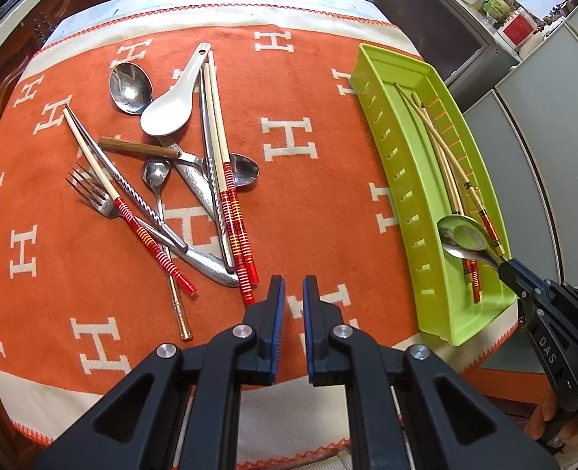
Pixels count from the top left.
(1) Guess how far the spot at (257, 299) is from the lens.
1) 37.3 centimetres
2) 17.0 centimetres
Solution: 2
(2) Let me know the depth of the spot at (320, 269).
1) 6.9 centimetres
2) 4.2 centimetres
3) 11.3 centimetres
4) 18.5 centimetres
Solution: 4
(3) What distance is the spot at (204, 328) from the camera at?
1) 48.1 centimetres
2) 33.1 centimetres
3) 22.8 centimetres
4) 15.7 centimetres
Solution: 4
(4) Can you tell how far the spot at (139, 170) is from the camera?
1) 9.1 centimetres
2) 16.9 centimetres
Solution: 2
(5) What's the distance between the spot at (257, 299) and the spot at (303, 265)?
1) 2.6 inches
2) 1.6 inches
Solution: 2
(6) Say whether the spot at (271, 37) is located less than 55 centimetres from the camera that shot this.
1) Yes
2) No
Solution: 1
